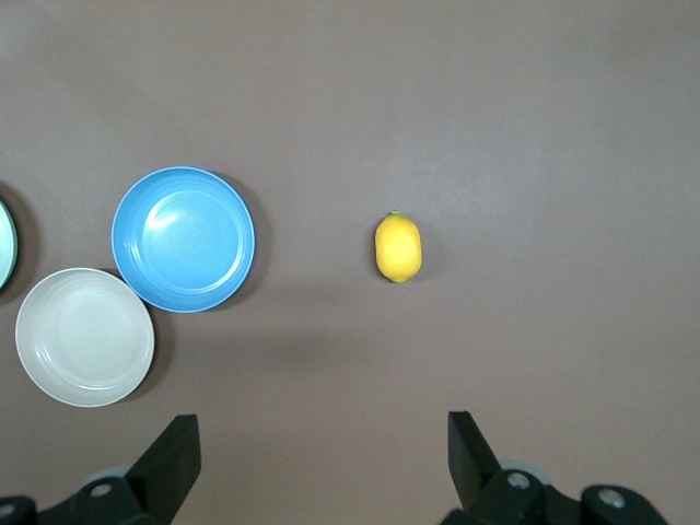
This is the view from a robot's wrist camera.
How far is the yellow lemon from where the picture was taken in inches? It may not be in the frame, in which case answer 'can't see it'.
20.5
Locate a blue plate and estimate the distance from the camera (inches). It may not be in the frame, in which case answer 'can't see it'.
<183, 240>, 22.9 inches
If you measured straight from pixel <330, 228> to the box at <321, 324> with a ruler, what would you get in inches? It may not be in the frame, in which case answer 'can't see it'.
can't see it
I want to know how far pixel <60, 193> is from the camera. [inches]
23.4
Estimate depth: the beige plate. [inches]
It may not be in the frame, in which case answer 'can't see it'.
23.4
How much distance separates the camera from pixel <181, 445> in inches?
5.2
